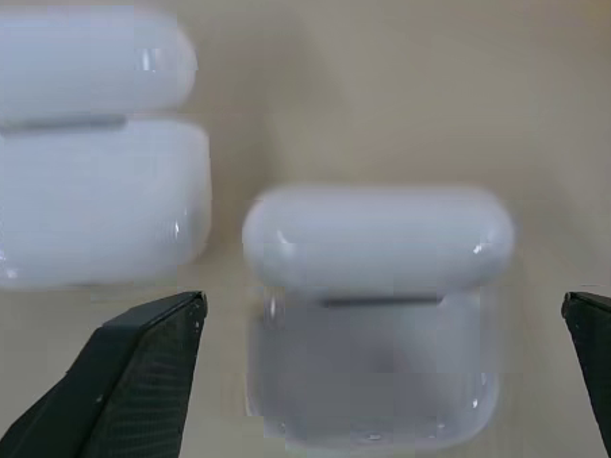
distance camera to point column 96, row 115 - 4 inches
distance camera to point column 569, row 311 - 4 inches
distance camera to point column 156, row 151 - 4 inches
distance camera to point column 37, row 272 - 4 inches
distance camera to point column 358, row 211 - 4 inches
distance camera to point column 454, row 197 - 4 inches
distance point column 96, row 115 to point column 358, row 211 - 2 inches
point column 156, row 151 to point column 454, row 197 dist - 2 inches
